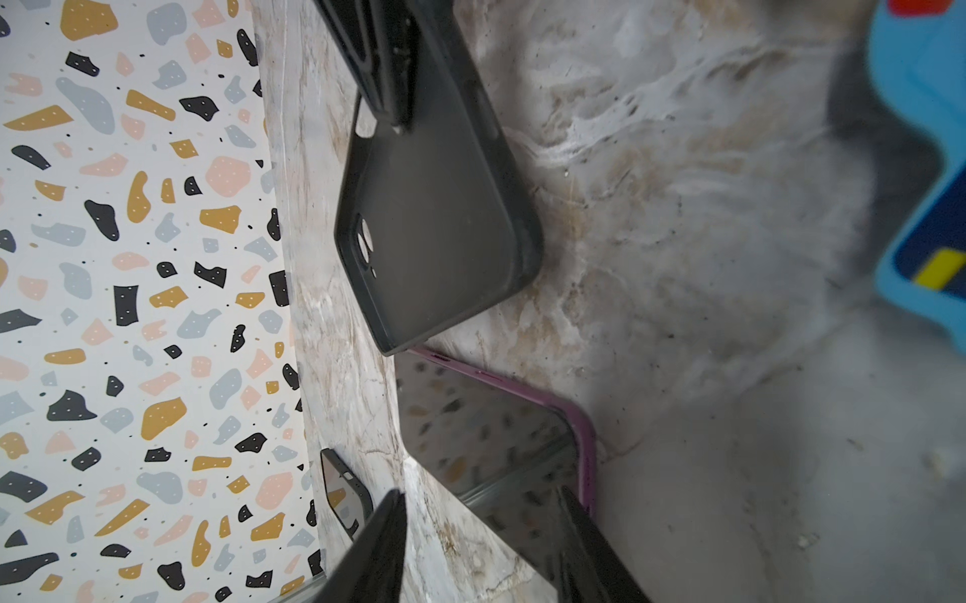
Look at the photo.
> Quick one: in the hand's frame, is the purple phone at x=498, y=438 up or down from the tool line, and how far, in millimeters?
Shift 28 mm down.
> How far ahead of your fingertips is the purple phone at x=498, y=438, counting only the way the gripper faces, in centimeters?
Around 5.5 cm to go.
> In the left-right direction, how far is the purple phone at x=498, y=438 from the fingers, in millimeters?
Approximately 11 mm to the right.
